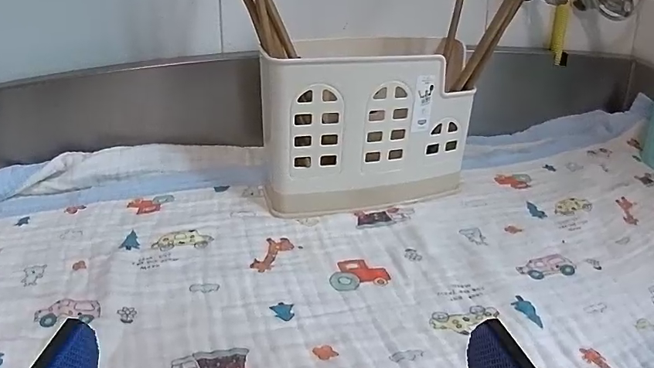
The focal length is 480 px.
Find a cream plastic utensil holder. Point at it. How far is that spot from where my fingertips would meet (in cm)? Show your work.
Where the fingertips would meet: at (281, 315), depth ~ 13.1 cm
Cream plastic utensil holder: at (364, 128), depth ~ 39.1 cm
Forward = object depth - fingertip depth = 39.1 - 13.1 = 26.0 cm
Right of the fingertips ~ 6.8 cm
Down from the fingertips ~ -8.6 cm
Total distance = sqrt(forward**2 + right**2 + down**2) = sqrt(26.0**2 + 6.8**2 + (-8.6)**2) = 28.2 cm
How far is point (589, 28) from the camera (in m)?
0.57
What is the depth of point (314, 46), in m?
0.41
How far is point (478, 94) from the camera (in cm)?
55.9
